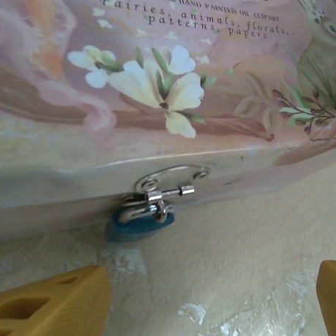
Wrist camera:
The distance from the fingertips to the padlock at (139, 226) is 34 mm.
